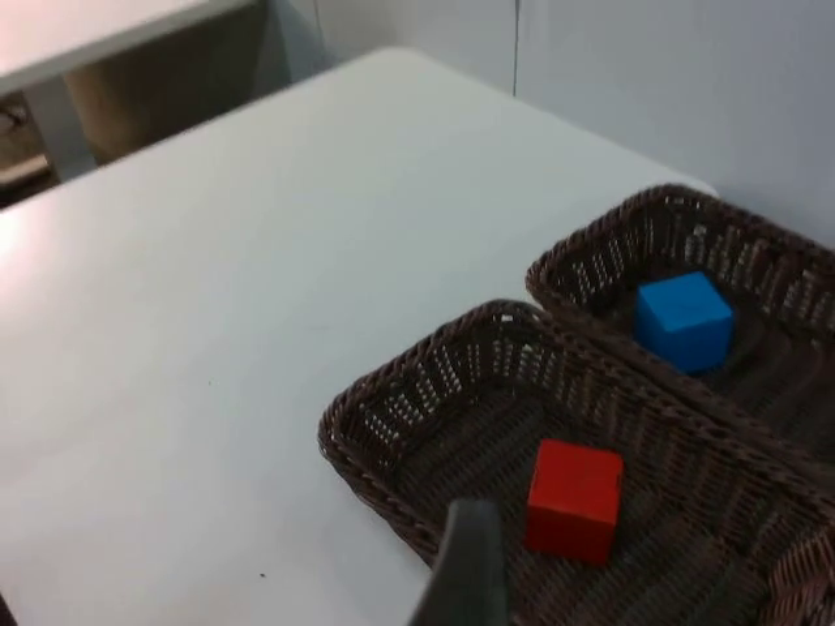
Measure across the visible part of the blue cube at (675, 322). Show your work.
Physical span: about 6.5 cm
Edge pixels: (636, 322), (732, 322)
Span in the image = 732 - 636 = 96 px
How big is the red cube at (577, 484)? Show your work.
Physical span: about 6.7 cm
Edge pixels: (562, 555), (586, 447)
Span in the image = sqrt((586 - 562)^2 + (555 - 447)^2) = 111 px
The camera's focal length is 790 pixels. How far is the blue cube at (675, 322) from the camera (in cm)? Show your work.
Depth = focal length * physical span / span in the image = 790 * 6.5 / 96 = 53.5 cm
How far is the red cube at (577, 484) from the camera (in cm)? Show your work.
Depth = focal length * physical span / span in the image = 790 * 6.7 / 111 = 47.7 cm
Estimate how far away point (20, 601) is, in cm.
50.2
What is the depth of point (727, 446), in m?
0.481
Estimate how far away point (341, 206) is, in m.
0.795
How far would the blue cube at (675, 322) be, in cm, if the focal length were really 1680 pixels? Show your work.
Depth = focal length * physical span / span in the image = 1680 * 6.5 / 96 = 113.8 cm
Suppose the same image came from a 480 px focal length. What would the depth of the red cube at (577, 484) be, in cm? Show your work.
Depth = focal length * physical span / span in the image = 480 * 6.7 / 111 = 29.0 cm
